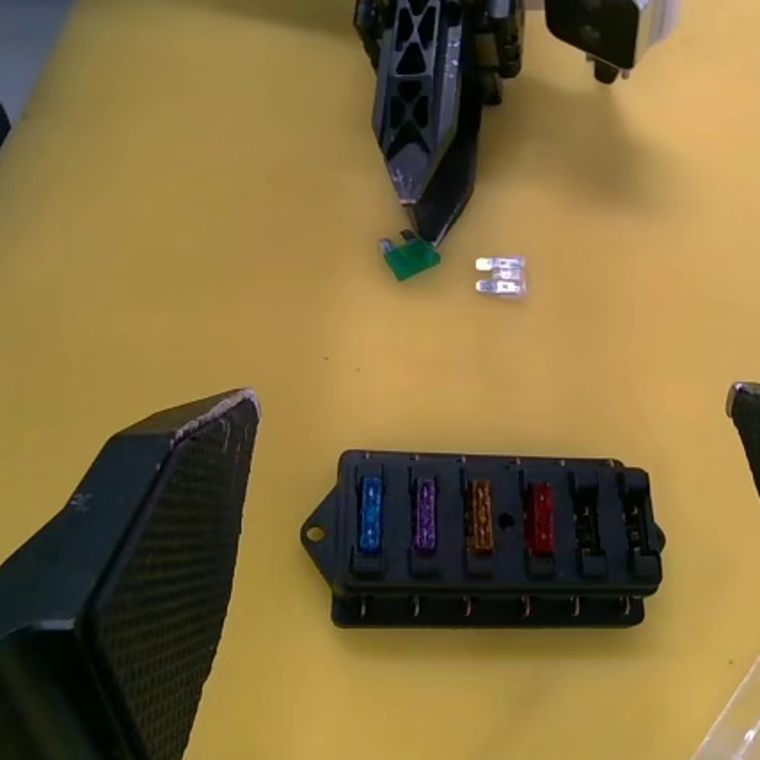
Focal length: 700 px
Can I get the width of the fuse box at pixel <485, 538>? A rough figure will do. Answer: 0.05 m.
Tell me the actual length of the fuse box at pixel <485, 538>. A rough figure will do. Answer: 0.10 m.
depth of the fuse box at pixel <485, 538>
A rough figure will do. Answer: 0.19 m.
